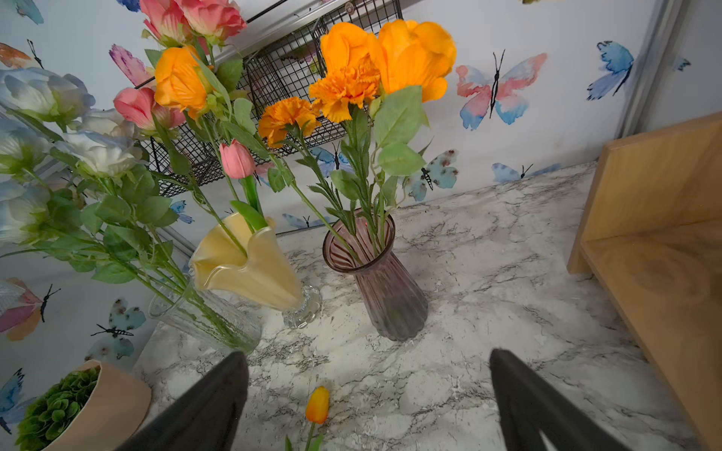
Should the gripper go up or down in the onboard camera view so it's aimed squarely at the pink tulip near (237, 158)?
up
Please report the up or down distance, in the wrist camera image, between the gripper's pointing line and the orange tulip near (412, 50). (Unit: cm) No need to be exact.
11 up
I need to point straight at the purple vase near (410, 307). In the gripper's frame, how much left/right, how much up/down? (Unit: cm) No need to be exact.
7 to the right, 19 down
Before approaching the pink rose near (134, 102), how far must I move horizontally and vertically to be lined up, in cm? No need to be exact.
31 to the left, 7 up
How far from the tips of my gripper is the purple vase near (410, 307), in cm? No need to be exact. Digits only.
30
